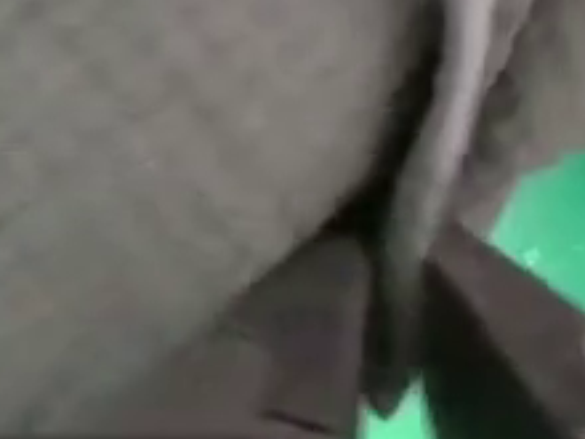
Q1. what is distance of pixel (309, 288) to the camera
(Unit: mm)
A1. 83

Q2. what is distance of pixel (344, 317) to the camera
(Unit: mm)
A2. 79

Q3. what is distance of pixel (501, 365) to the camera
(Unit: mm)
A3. 74

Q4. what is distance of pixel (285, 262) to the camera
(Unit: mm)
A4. 91

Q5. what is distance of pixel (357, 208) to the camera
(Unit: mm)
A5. 105

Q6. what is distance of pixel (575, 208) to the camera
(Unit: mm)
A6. 199

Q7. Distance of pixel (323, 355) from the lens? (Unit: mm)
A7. 71

